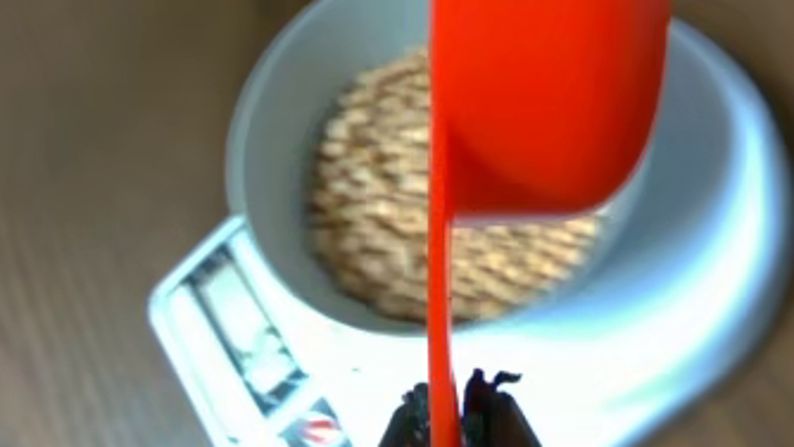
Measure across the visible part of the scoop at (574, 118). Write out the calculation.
Physical size ≈ 2.8 cm
Edges: (432, 117), (653, 119)
Size in the image = √((653 − 432)² + (119 − 117)²) = 221 px
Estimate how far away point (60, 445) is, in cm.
31.2
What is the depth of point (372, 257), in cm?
24.1
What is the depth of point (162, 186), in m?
0.34
